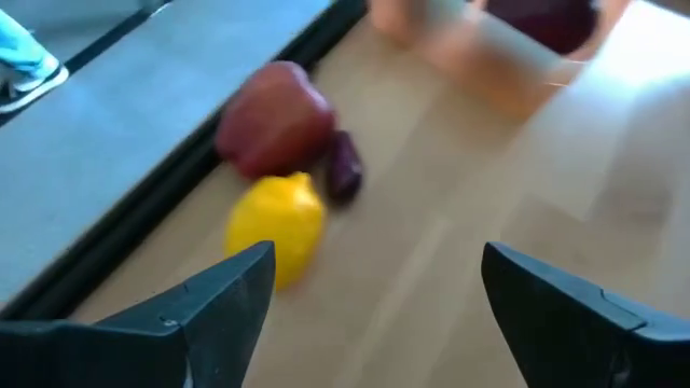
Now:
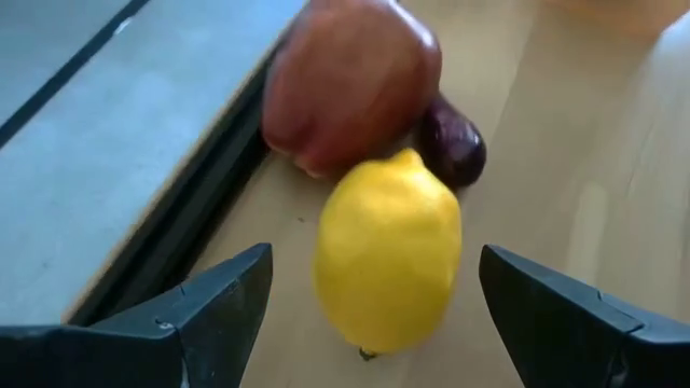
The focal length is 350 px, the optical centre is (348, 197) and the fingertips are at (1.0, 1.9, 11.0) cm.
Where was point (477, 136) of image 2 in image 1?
[358, 170]
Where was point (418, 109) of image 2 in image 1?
[320, 145]
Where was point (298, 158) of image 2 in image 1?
[235, 166]
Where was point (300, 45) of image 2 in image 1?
[245, 98]
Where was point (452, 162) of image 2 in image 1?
[339, 184]
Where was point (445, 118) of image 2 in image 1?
[342, 153]
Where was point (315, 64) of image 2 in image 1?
[250, 112]
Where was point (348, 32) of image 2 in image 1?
[270, 98]
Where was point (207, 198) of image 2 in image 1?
[175, 183]
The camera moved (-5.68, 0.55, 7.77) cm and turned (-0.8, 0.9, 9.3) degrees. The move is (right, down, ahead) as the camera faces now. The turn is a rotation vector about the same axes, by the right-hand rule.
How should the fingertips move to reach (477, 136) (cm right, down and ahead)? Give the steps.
Match in image 1: (358, 170)
Lens distortion: small
With the camera's turn undone = (358, 170) rotated by (0.8, -0.9, -9.3) degrees = (348, 164)
Disparity in x = 348 - 477 = -129 px
Pixels from centre = 348 - 348 = 0 px
Depth = (focal length * move right - pixels from centre * move ahead) / disparity = (350 * (-5.68) - 0 * 7.77) / (-129) = (-1988 - 0) / (-129) = -1988 / (-129) = 15.4 cm
Right of the camera = (x - centre x) * depth / focal length = (477 - 348) * 15.4 / 350 = 5.7 cm
Down from the camera = (y - centre y) * depth / focal length = (136 - 197) * 15.4 / 350 = -2.7 cm
From the fingertips = (right, down, depth) - fingertips = (5.7, -2.7, 15.4) - (1.0, 1.9, 11.0) = (4.7, -4.6, 4.4) cm
Between the fingers? no
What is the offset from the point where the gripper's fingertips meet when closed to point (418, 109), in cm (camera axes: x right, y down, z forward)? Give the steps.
Match in image 1: (320, 145)
Lens distortion: small
With the camera's turn undone = (320, 145) rotated by (0.8, -0.9, -9.3) degrees = (306, 146)
Disparity in x = 306 - 418 = -112 px
Pixels from centre = 306 - 348 = -42 px
Depth = (focal length * move right - pixels from centre * move ahead) / disparity = (350 * (-5.68) - (-42) * 7.77) / (-112) = (-1988 - (-326.34)) / (-112) = -1661.66 / (-112) = 14.8 cm
Right of the camera = (x - centre x) * depth / focal length = (418 - 348) * 14.8 / 350 = 3.0 cm
Down from the camera = (y - centre y) * depth / focal length = (109 - 197) * 14.8 / 350 = -3.7 cm
From the fingertips = (right, down, depth) - fingertips = (3.0, -3.7, 14.8) - (1.0, 1.9, 11.0) = (2.0, -5.6, 3.8) cm
Between the fingers? no
